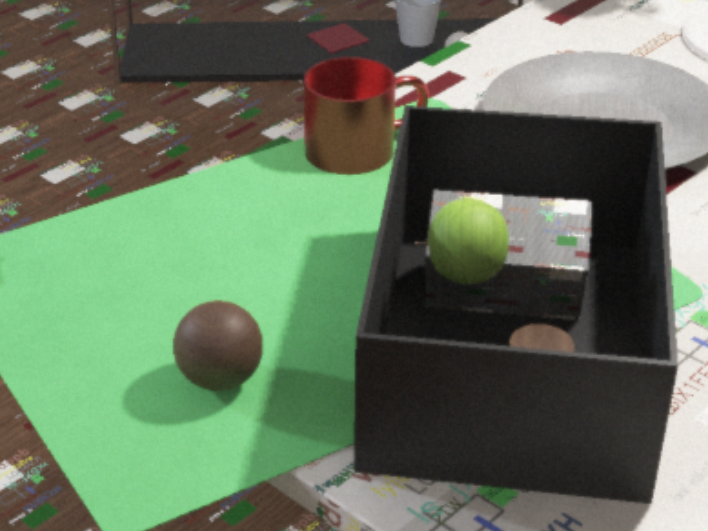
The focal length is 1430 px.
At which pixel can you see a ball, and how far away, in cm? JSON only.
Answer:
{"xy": [217, 346], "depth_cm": 100.8}

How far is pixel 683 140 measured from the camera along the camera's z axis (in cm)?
133.1

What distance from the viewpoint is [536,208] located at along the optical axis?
3.601 ft

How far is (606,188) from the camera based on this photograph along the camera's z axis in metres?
1.17

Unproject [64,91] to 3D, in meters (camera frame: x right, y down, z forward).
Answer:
(-0.544, -0.327, 2.667)

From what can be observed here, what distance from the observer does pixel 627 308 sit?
113.3cm

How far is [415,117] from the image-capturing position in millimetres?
1155

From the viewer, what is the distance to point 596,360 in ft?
2.95

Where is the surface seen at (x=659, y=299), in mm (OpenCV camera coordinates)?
(208, 23, 991)

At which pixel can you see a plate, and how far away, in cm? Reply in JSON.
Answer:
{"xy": [617, 95], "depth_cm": 140.8}

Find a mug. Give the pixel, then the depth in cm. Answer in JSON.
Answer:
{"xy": [354, 124], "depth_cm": 126.4}

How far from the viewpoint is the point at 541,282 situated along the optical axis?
3.558ft

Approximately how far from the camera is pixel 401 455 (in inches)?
38.13

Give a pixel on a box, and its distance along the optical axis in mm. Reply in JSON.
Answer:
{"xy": [530, 264], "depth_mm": 1068}
